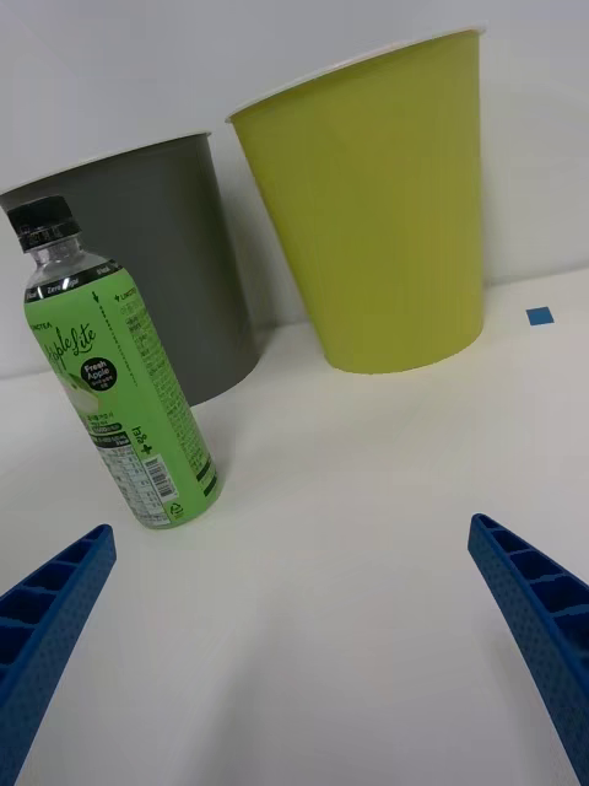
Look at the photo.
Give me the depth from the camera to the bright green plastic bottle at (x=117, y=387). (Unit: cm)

26.8 centimeters

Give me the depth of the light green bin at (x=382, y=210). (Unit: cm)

35.6 centimeters

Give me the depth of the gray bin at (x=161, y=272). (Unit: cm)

41.7 centimeters

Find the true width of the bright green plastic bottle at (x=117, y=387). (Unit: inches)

2.3 inches

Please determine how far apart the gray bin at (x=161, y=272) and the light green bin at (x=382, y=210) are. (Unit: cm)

19.3 centimeters

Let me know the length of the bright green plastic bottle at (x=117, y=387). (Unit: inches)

8.1 inches

